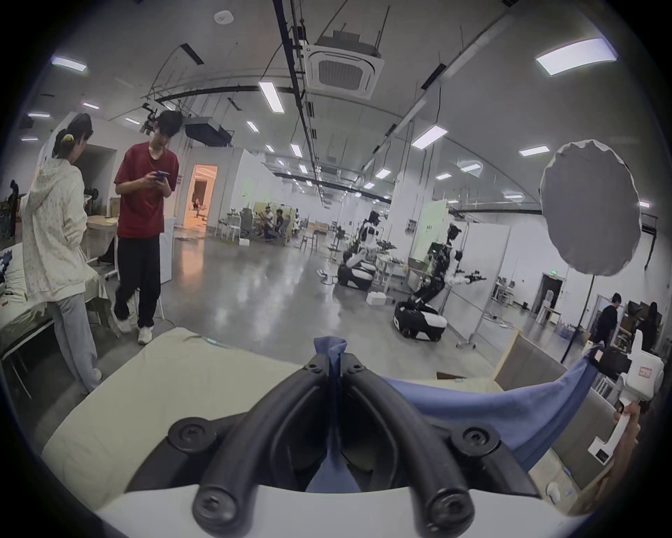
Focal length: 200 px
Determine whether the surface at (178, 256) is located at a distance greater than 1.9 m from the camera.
Yes
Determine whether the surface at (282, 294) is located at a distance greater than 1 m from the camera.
Yes
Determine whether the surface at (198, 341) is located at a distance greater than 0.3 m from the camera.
Yes
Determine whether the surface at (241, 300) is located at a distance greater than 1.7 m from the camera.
Yes
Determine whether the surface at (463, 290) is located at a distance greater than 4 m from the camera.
No
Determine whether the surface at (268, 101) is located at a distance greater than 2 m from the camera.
Yes
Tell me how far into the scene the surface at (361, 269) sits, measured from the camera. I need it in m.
4.22 m
